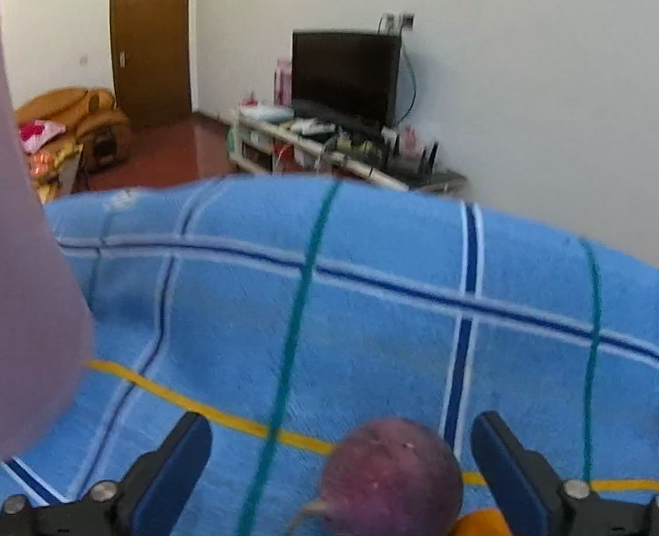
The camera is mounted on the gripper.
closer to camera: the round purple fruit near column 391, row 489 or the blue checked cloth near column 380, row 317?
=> The round purple fruit
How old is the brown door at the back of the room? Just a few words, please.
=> Can't tell from the photo.
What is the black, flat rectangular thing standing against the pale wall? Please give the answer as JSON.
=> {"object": "television"}
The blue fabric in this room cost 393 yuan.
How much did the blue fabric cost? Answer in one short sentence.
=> It cost 393 yuan.
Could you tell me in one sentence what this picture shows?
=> A gripper is poised over a round purple vegetable or fruit and something orange on a blue checked cloth, with a living room containing a TV, a door and a tan sofa behind.
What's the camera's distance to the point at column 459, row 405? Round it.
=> 15 cm
